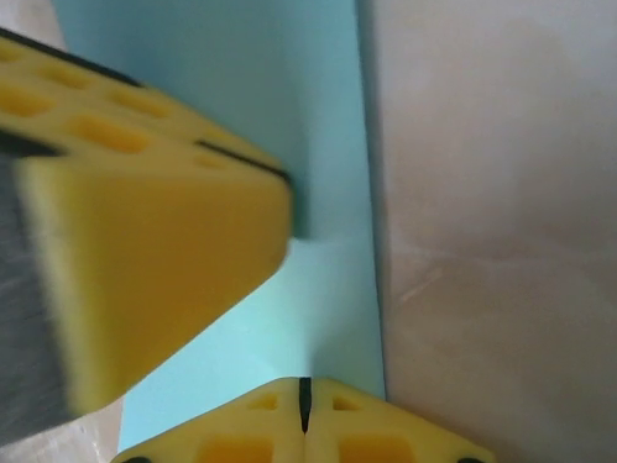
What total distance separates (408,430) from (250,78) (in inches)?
2.61

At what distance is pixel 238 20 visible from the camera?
90mm

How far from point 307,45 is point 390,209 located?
0.031 metres

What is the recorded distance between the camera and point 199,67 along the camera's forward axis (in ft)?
0.331

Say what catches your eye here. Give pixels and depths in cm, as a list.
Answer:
- paper (267, 80): 8.8 cm

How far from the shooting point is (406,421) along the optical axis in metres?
0.073

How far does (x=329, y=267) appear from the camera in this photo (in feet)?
0.285

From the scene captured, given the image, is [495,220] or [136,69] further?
[136,69]

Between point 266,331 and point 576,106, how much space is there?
0.071 metres

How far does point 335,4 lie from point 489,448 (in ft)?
0.233

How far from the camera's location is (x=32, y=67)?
7.5cm

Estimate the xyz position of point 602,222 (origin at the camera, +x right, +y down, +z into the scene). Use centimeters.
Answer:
(3.4, -0.1, 5.6)

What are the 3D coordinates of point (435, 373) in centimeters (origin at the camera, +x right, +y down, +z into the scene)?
(2.0, 2.2, 7.6)

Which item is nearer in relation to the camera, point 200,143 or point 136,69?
point 200,143

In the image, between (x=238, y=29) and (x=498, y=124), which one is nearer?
(x=498, y=124)

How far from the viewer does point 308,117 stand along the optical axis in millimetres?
83

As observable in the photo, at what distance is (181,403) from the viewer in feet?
0.447

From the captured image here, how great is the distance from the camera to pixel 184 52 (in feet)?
0.339
